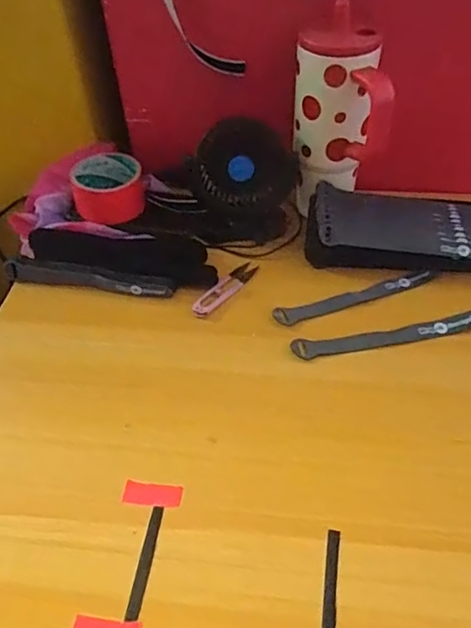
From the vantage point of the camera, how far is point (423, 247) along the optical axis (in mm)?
591

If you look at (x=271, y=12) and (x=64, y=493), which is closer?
(x=64, y=493)

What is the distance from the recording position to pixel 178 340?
1.816 feet

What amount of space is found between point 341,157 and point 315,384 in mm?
265

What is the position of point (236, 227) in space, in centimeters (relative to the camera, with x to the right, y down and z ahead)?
(0.1, -10.7, 67.3)

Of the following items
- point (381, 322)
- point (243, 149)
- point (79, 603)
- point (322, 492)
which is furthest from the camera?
point (243, 149)

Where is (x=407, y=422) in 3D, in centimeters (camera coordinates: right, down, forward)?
(15.4, 9.7, 48.3)

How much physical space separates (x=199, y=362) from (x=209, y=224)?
0.211 meters

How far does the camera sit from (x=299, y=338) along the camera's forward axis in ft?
1.807

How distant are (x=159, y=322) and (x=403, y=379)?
25.3cm

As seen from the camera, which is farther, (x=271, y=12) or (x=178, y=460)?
(x=271, y=12)

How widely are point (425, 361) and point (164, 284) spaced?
29.1cm

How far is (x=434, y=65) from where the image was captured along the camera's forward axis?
61.0 centimetres

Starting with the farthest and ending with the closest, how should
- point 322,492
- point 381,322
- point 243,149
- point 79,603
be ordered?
1. point 243,149
2. point 381,322
3. point 322,492
4. point 79,603

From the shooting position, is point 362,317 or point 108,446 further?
point 362,317

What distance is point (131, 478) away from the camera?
1.505 feet

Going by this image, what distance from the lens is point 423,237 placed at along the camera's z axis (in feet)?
1.958

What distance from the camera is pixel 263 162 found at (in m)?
0.641

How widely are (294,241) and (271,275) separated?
69mm

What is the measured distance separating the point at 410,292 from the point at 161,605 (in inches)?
15.78

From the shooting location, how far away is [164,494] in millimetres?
446

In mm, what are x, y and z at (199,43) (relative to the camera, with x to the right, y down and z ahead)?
(-41, -306, 616)

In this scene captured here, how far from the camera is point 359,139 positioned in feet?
1.961
